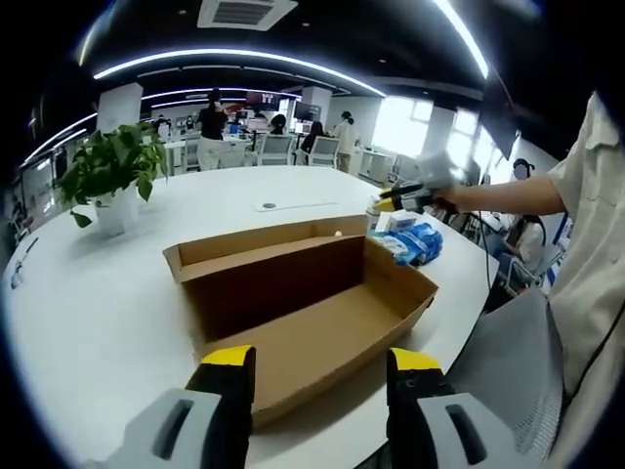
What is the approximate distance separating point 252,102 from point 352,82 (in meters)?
2.996

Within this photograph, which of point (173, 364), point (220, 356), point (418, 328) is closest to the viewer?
point (220, 356)

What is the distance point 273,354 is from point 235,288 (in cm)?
9.3

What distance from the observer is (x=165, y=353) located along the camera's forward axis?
18.6 cm

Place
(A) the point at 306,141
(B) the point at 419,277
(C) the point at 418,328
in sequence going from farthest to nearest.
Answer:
(A) the point at 306,141, (C) the point at 418,328, (B) the point at 419,277

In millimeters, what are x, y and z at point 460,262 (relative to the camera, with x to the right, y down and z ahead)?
(431, 23, 538)

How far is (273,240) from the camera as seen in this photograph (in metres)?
0.405

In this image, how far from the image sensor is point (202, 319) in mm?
214

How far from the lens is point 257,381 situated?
19.4 cm

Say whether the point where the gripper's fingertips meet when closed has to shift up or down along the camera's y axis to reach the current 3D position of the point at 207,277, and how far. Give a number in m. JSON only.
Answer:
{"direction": "up", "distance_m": 0.026}

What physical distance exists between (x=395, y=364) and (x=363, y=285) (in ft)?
0.932

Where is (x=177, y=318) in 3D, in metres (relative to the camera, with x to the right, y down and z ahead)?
(-0.211, 0.092, 0.235)

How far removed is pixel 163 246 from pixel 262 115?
3346 mm

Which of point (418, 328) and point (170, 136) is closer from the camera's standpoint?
point (418, 328)

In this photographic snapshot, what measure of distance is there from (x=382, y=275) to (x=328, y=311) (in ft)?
0.351

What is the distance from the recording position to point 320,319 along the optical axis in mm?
291

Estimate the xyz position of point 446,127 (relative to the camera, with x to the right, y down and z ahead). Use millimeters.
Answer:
(2730, -2795, 3251)

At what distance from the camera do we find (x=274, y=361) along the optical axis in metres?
0.222

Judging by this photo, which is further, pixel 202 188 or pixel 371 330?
pixel 202 188

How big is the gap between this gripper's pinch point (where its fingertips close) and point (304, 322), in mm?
164

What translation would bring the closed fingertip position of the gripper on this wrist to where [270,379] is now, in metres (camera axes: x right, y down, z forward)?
(-0.056, 0.093, 0.076)

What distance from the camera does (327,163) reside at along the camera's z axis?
3079mm

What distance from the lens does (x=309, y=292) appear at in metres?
0.316

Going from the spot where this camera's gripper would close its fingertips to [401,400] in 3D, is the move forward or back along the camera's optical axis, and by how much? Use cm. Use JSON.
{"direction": "back", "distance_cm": 6.4}

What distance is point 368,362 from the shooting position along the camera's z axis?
23.7 cm

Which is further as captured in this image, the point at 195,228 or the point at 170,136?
the point at 170,136

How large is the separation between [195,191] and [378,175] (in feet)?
14.524
